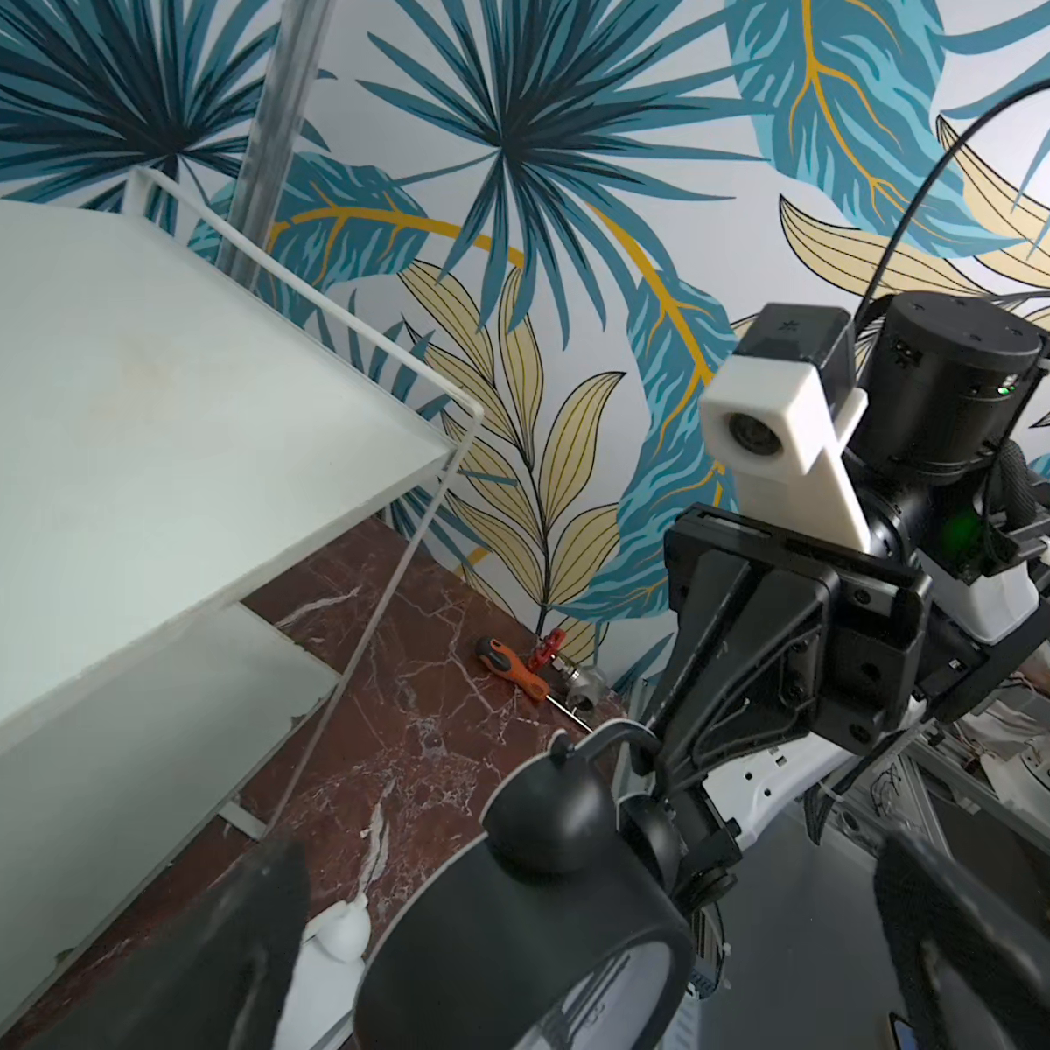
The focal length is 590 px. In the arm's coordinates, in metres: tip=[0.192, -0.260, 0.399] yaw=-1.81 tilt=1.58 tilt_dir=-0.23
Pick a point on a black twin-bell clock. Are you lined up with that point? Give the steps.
Black twin-bell clock: at (524, 955)
Where the gripper would land if lowered vertically: (443, 1030)
Gap right in the image: about 0.016 m
Gap up in the image: about 0.016 m
Image right, in the arm's axes = (cos(yaw), sin(yaw)) = (cos(-1.81), sin(-1.81)) = (-0.237, -0.972)
Image up, in the arm's axes = (-sin(yaw), cos(yaw)) = (0.972, -0.237)
Move = gap right * image right + gap up * image up = 0.016 * (-0.237, -0.972) + 0.016 * (0.972, -0.237) = (0.012, -0.019) m
Goal = tip + move = (0.192, -0.260) + (0.012, -0.019) = (0.204, -0.279) m
Length of the move = sqrt(0.012^2 + (-0.019)^2) = 0.022 m
Lined up (within 0.02 m)? 0.022 >= 0.02, so no
